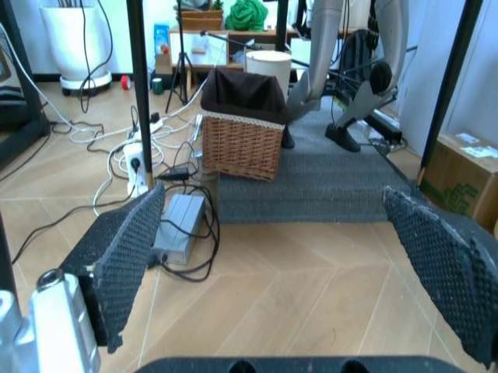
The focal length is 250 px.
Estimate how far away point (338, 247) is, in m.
0.933
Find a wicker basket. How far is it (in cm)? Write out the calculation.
Pixel: (241, 145)
Opposite edges: (203, 140), (279, 152)
Size in the image = √((279 - 203)² + (152 - 140)²) = 77 px
Physical size ≈ 29.1 cm
Depth = focal length × physical size / size in the image = 250 × 29.1 / 77 = 94.5 cm
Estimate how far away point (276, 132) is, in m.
0.933
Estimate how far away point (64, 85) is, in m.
2.026
